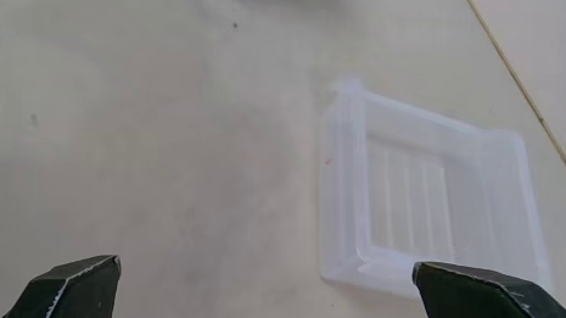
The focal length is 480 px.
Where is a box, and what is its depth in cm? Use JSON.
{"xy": [433, 201], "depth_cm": 26.5}
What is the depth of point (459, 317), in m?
0.087
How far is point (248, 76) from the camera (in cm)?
25.9
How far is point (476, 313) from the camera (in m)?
0.081
